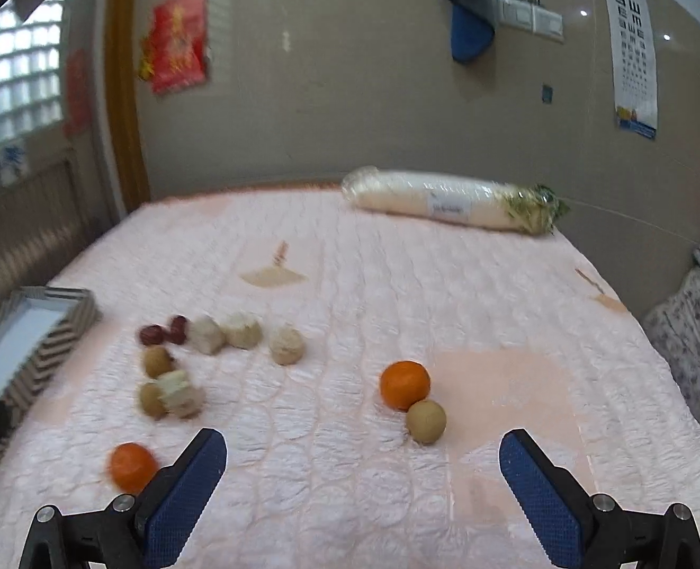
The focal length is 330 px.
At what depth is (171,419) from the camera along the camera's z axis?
0.607 feet

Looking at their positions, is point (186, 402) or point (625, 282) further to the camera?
point (625, 282)

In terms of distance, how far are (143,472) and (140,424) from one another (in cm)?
5.7

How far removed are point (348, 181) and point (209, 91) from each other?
49.1 centimetres

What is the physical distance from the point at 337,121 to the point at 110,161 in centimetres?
57.3

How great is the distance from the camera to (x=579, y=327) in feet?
0.850

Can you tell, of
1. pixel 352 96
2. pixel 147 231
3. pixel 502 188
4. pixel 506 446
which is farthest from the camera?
pixel 352 96

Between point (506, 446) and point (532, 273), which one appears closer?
point (506, 446)

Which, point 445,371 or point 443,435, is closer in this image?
point 443,435

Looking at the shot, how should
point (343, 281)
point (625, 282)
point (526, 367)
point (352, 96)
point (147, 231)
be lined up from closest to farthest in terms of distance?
point (526, 367) → point (343, 281) → point (147, 231) → point (352, 96) → point (625, 282)

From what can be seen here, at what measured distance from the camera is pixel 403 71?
613 millimetres

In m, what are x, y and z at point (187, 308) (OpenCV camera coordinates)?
(-0.160, 0.019, 0.294)

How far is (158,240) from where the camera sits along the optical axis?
0.450m

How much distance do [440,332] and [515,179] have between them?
2.104 feet

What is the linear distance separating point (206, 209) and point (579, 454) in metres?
0.630

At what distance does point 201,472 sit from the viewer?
80mm

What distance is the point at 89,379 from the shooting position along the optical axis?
0.210m

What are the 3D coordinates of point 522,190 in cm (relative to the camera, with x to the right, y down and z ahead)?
(24.6, -14.5, 41.5)

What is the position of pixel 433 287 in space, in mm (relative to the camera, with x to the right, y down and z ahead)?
(83, 2, 316)

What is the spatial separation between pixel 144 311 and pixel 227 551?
0.846 ft

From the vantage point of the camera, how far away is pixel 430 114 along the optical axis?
26.00 inches

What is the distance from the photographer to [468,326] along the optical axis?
26.5 centimetres

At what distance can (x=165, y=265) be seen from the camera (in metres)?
0.376
